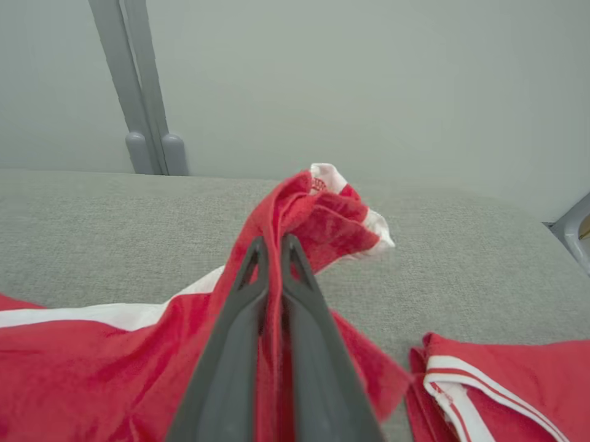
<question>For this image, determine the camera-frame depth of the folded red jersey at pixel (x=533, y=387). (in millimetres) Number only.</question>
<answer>196</answer>
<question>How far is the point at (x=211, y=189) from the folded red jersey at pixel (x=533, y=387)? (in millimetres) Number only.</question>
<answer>293</answer>
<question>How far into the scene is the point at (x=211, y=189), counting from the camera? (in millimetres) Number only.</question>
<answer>309</answer>
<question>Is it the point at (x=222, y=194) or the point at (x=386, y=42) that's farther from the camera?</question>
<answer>point at (x=386, y=42)</answer>
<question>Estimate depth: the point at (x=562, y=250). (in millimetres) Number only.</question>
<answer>341</answer>
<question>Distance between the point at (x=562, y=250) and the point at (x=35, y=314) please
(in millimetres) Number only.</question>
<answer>471</answer>
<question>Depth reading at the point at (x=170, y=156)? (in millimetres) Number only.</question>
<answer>590</answer>
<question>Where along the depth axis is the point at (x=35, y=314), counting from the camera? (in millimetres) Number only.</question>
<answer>160</answer>
